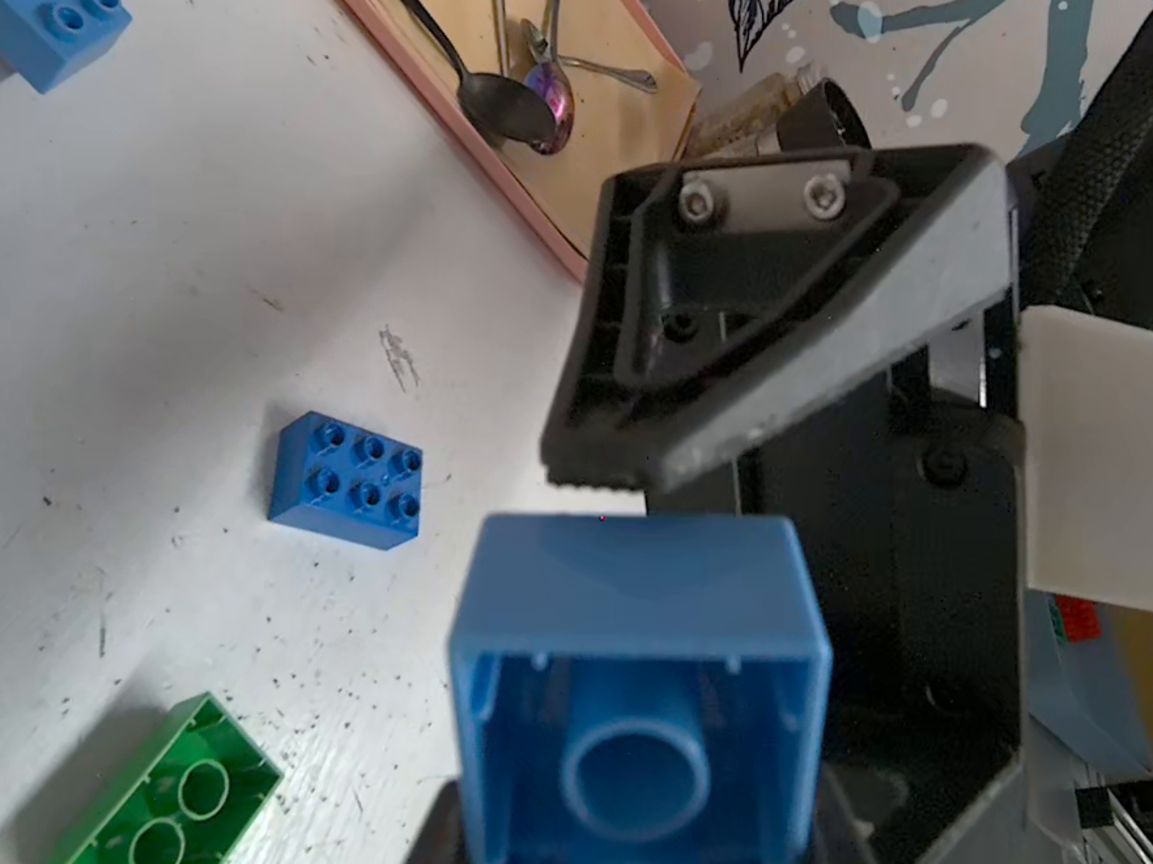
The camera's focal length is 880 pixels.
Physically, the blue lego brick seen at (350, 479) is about 5 cm in length.
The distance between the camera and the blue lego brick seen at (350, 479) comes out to 30 cm.
